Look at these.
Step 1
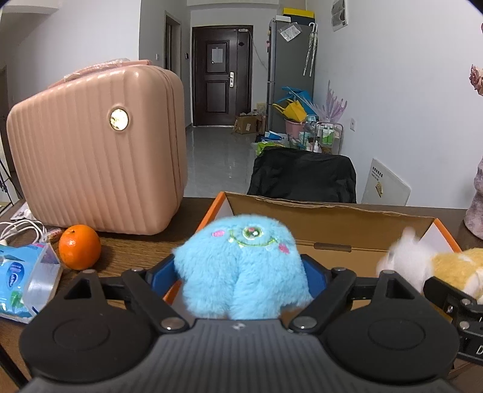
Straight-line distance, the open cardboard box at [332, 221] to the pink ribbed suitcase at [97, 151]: 31.7 cm.
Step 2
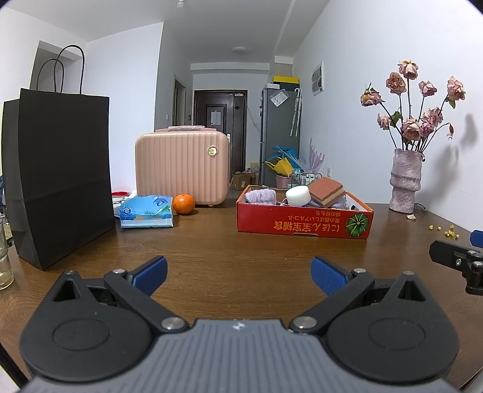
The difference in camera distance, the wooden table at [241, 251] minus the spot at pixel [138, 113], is -217.6 cm.
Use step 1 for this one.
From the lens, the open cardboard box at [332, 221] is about 28.5 cm away.
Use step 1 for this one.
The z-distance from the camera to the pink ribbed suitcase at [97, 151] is 23.3 cm.
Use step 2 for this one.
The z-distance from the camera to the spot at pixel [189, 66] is 401.5 cm.
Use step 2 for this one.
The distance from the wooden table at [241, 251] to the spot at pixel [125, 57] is 328.7 cm.
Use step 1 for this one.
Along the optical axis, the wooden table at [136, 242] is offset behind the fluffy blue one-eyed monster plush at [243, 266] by 18.5 cm.
